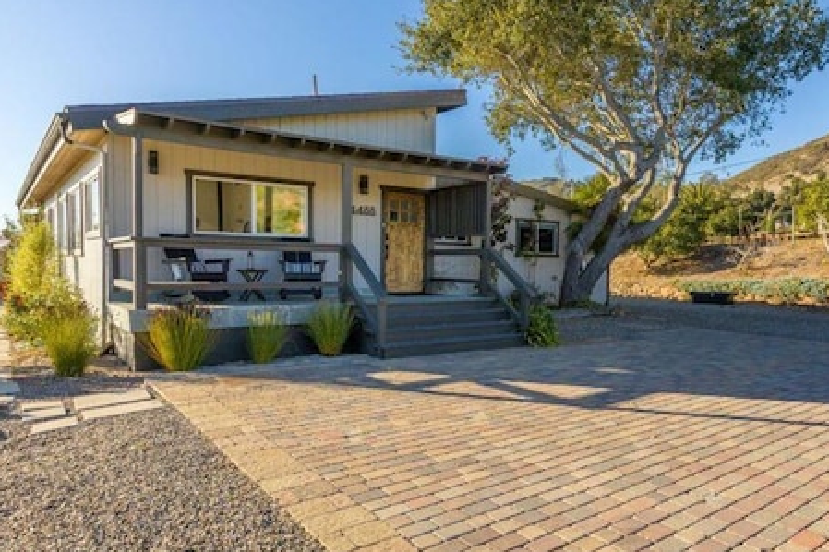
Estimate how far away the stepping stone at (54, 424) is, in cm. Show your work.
Opposite edges: (29, 428), (79, 420)
Actual span ~ 39.2 cm
Apparent span = sqrt((79 - 29)**2 + (428 - 420)**2) = 51 px
Focal length ~ 600 px
Depth = focal length * actual span / apparent span = 600 * 39.2 / 51 = 461.2 cm
